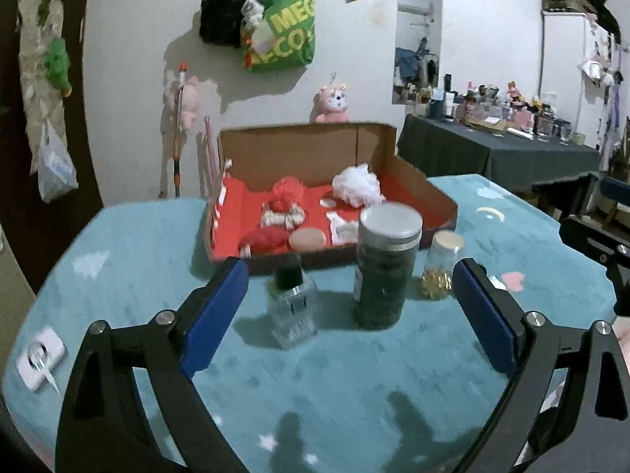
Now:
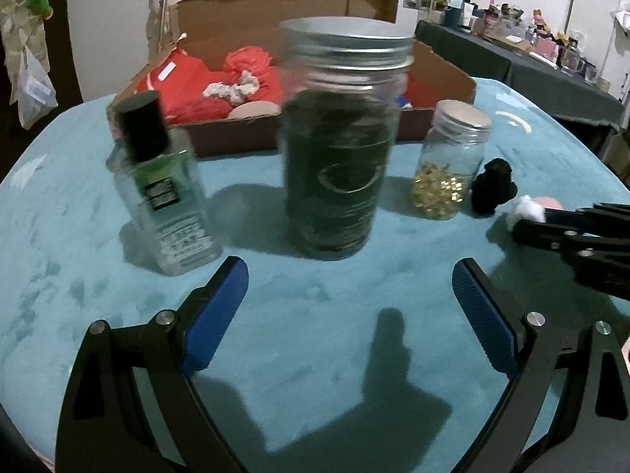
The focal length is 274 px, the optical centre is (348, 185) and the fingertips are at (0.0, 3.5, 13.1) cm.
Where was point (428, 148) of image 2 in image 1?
[430, 261]
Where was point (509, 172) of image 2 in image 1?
[479, 266]
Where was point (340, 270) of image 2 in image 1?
[389, 334]
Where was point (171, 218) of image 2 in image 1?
[299, 317]
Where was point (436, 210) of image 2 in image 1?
[437, 295]
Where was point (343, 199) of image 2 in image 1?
[390, 299]
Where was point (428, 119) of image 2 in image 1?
[429, 237]
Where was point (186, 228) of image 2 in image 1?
[304, 322]
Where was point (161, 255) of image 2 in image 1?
[286, 338]
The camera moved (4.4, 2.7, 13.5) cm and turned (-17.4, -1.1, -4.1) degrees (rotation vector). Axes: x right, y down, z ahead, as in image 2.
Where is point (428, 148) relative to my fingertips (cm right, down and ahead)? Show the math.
In image 1: (430, 261)
Lens distortion: too large to triangulate
Estimated depth ≈ 17.9 cm
Right of the camera ≈ 5.4 cm
Down from the camera ≈ -2.5 cm
Offset = (right, down, depth) - fingertips = (5.4, -2.5, 17.9) - (0.0, 3.5, 13.1) = (5.4, -6.0, 4.8) cm
Between the fingers? no
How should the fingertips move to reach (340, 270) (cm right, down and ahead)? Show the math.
In image 1: (389, 334)
Lens distortion: too large to triangulate
Estimated depth ≈ 15.7 cm
Right of the camera = (x - centre x) × depth / focal length = (340 - 348) × 15.7 / 274 = -0.5 cm
Down from the camera = (y - centre y) × depth / focal length = (270 - 185) × 15.7 / 274 = 4.9 cm
Offset = (right, down, depth) - fingertips = (-0.5, 4.9, 15.7) - (0.0, 3.5, 13.1) = (-0.5, 1.4, 2.6) cm
Between the fingers? no
